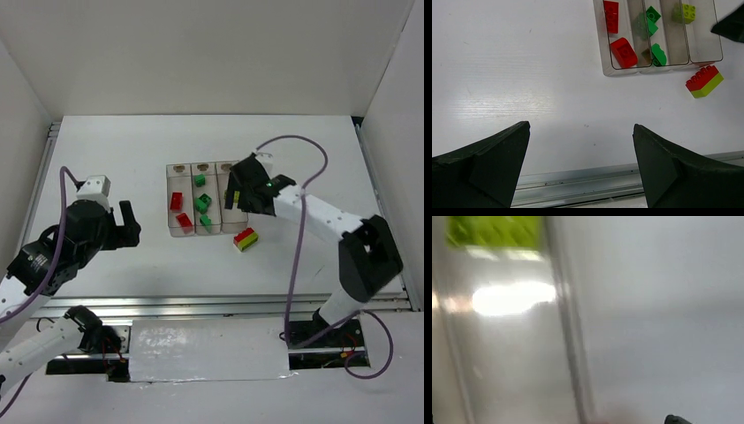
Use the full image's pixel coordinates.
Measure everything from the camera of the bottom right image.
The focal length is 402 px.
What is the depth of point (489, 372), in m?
0.24
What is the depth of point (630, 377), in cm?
23.6
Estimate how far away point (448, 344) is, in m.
0.24
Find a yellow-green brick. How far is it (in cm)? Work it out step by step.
Location: (493, 216)
Edges: (448, 217), (541, 219)
Size in the image = √((541 − 448)² + (219 − 217)²) = 93 px
Physical size ≈ 4.7 cm
Distance from the camera = focal length × physical size ÷ size in the image = 402 × 4.7 ÷ 93 = 20.3 cm
